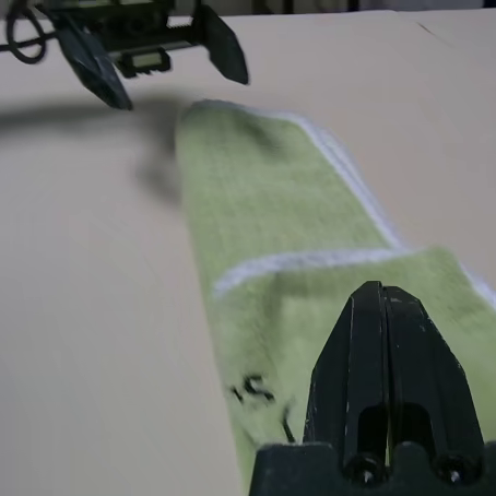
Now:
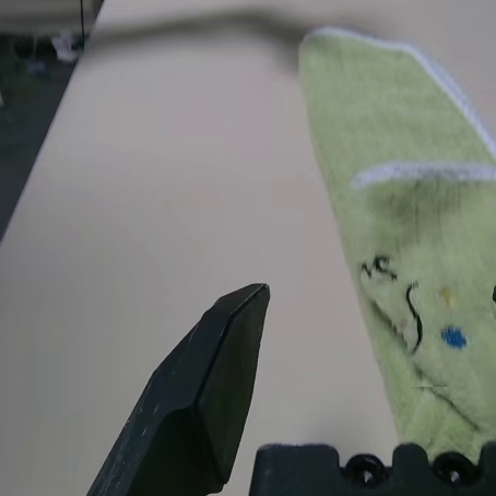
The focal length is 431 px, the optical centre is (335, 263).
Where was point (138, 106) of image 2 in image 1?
out of view
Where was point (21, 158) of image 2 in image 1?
out of view
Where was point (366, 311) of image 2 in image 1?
[237, 448]
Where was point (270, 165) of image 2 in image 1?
[134, 264]
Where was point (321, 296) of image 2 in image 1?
[184, 433]
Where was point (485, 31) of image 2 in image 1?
[372, 98]
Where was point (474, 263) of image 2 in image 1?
hidden
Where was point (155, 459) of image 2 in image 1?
on the gripper
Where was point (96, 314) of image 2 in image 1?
out of view
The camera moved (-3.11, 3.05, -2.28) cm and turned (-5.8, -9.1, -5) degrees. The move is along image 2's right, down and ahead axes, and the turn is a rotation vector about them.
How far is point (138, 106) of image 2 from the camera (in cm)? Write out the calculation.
In image 1: out of view, so can't triangulate
Depth by eye: about 32.5 cm
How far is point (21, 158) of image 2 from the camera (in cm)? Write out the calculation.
In image 1: out of view, so can't triangulate
Depth by eye: about 28.8 cm
